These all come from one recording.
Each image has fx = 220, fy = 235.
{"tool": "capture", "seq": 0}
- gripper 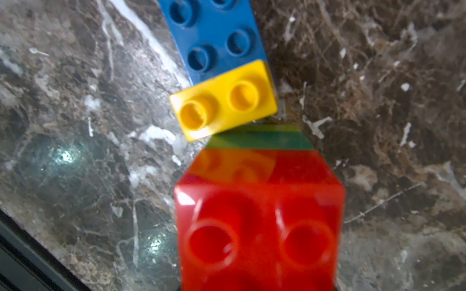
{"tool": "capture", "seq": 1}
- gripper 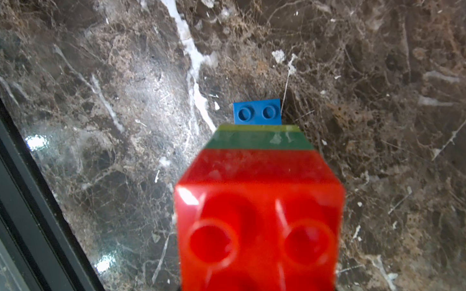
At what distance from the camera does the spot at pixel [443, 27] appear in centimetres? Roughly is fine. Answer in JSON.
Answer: {"value_cm": 13}
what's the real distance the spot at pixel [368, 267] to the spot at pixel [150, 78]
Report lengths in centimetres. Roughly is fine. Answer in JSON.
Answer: {"value_cm": 22}
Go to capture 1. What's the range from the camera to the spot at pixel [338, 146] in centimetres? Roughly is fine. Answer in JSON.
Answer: {"value_cm": 15}
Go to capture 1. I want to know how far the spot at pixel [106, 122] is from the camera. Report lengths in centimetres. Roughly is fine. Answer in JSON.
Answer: {"value_cm": 19}
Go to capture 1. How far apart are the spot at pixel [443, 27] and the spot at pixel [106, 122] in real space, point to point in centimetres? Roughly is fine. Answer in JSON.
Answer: {"value_cm": 26}
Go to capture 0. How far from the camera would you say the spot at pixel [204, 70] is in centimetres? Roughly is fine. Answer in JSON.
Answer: {"value_cm": 8}
